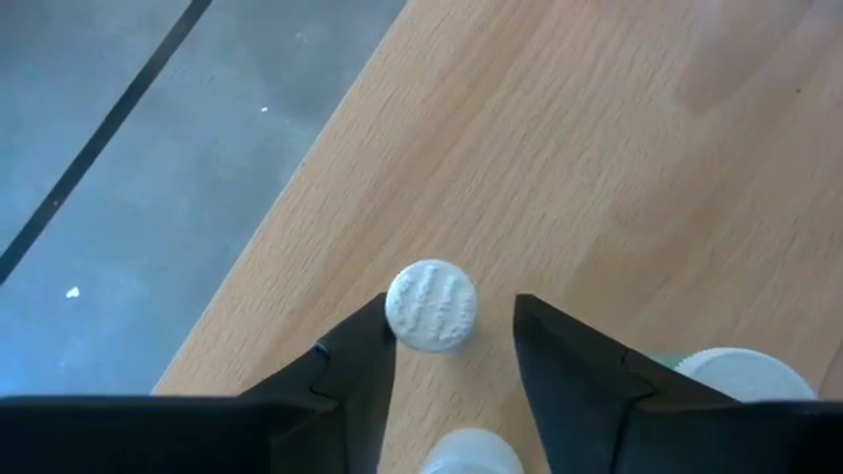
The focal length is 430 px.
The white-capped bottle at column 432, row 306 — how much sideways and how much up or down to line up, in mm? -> 8 mm to the left; 16 mm up
